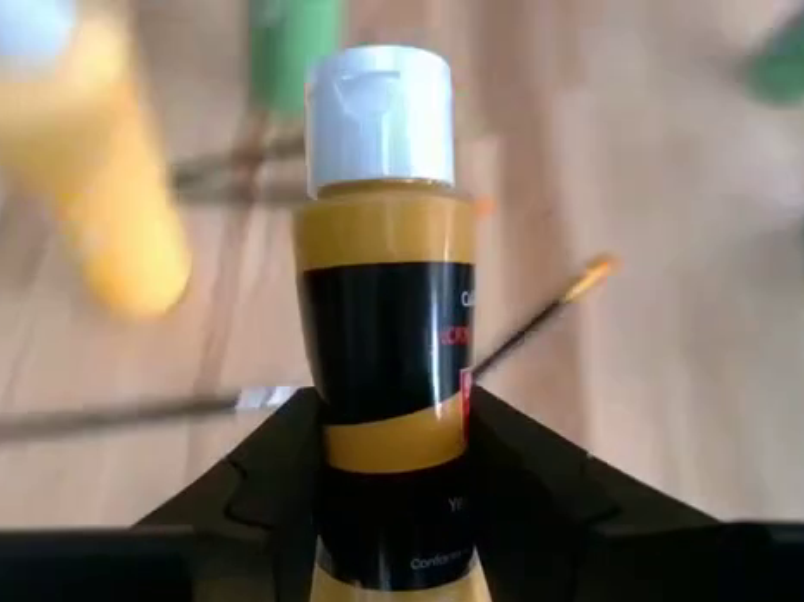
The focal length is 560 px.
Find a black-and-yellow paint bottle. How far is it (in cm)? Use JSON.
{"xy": [383, 230], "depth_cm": 8.9}
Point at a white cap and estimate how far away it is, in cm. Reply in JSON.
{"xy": [378, 128], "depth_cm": 9.2}
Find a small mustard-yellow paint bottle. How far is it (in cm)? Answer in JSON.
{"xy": [38, 78], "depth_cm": 13.9}
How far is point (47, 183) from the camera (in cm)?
16.4
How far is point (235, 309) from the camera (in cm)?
26.8
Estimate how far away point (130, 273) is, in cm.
22.4
